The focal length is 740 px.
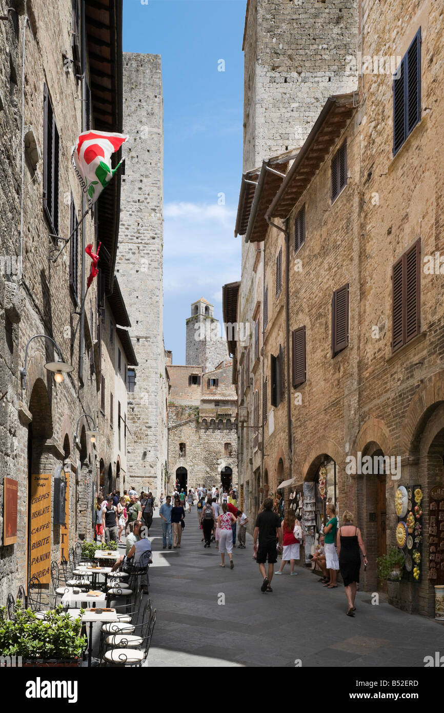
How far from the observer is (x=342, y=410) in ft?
45.8

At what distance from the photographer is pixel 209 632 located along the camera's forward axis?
891cm

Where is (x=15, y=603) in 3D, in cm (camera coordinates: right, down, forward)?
(-202, 241, 726)

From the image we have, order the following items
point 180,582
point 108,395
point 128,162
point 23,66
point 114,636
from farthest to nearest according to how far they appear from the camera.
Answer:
point 128,162 → point 108,395 → point 180,582 → point 23,66 → point 114,636

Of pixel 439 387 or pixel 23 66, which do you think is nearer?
pixel 23 66

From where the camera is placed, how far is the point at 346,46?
29.1m

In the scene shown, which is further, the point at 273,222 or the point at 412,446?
the point at 273,222

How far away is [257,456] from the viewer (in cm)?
2692

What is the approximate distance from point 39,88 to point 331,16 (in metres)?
23.1

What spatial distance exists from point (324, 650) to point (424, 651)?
3.47 ft

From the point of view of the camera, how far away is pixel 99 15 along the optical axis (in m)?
15.5

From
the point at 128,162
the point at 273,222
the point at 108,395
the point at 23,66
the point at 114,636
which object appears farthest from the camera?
the point at 128,162

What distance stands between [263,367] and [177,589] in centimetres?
1270

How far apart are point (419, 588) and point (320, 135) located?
8956mm

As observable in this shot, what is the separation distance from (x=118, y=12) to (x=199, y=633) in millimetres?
12445

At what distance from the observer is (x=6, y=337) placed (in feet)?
22.7

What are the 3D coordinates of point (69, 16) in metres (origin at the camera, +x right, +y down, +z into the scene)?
(-2.57, -5.74, 12.55)

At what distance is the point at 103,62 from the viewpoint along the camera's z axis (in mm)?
17109

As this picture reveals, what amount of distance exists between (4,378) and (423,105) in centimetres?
693

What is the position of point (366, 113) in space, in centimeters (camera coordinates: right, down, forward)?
(254, -428, 1311)

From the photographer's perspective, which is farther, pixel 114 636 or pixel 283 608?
pixel 283 608

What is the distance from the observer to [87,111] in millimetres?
16406

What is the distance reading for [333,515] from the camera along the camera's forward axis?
12.8m
